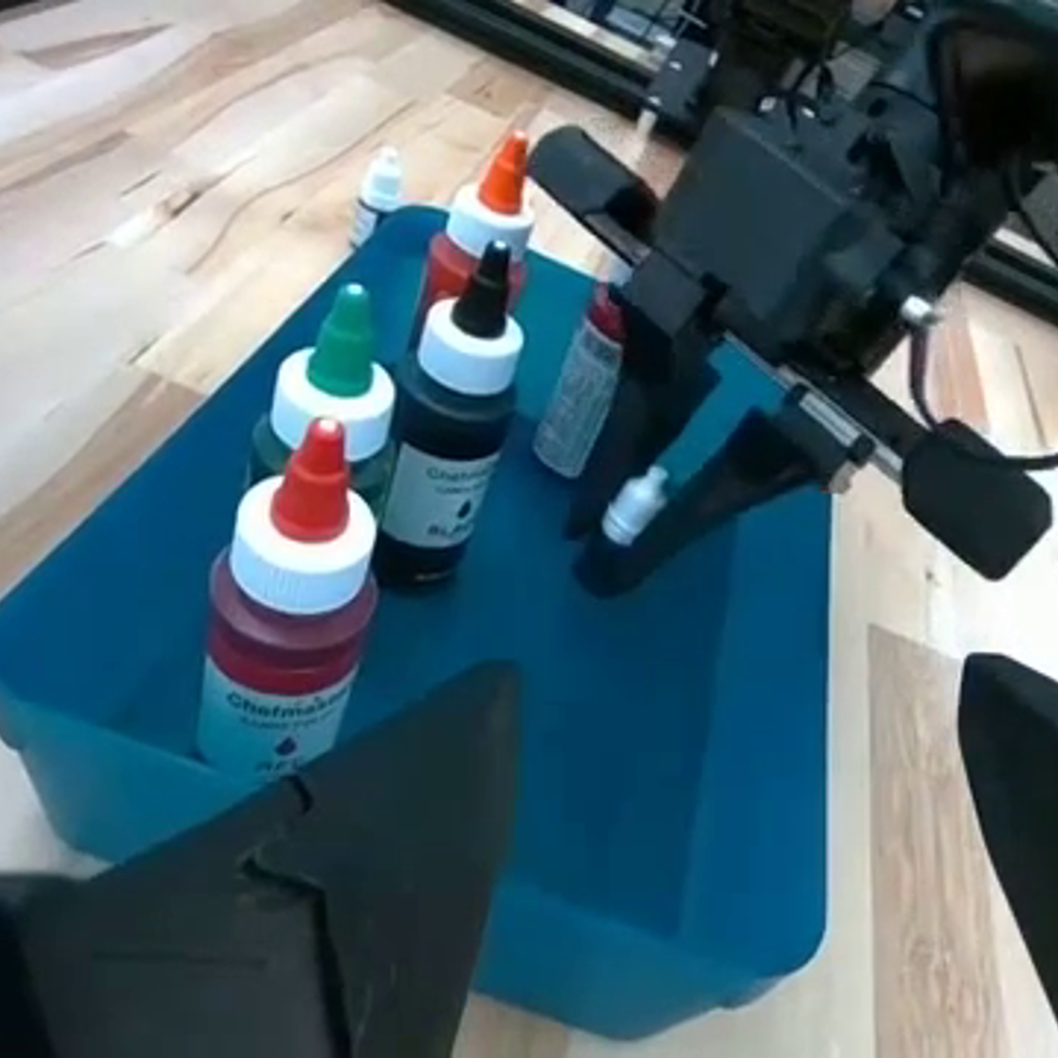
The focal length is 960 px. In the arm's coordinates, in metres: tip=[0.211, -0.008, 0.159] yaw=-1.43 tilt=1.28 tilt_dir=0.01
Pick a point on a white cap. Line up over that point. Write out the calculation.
White cap: pixel (633, 509)
Spot straight below the gripper: below the picture
Offset right in the picture ≈ 0.018 m
Offset up in the picture ≈ 0.160 m
Picture right, in the arm's axes = (cos(yaw), sin(yaw)) = (cos(-1.43), sin(-1.43)) = (0.140, -0.990)
Picture up, in the arm's axes = (-sin(yaw), cos(yaw)) = (0.990, 0.140)
Move = offset right × picture right + offset up × picture up = 0.018 × (0.140, -0.990) + 0.160 × (0.990, 0.140) = (0.161, 0.005) m
Goal = tip + move = (0.211, -0.008) + (0.161, 0.005) = (0.372, -0.003) m
Length of the move = √(0.161² + 0.005²) = 0.161 m
Lined up to begin with (within 0.02 m)? 0.161 ≥ 0.02, so no
